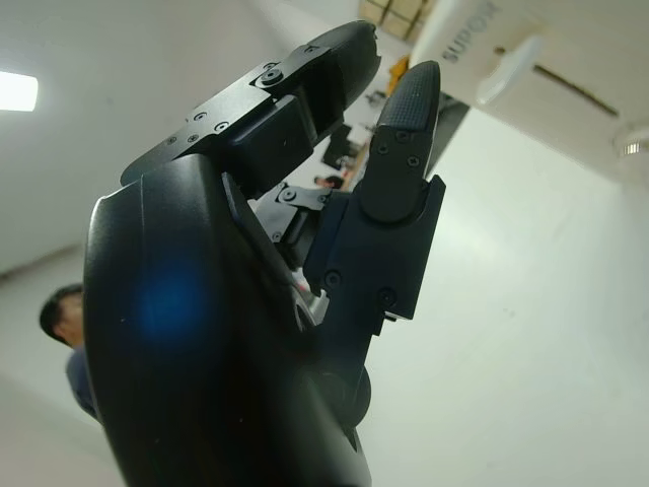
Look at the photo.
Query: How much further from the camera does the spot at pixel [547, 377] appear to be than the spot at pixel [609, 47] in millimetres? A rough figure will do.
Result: 77
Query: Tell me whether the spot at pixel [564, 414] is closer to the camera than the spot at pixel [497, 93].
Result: no
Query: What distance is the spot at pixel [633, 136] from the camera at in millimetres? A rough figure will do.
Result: 133
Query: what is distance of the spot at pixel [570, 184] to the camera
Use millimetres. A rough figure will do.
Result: 241
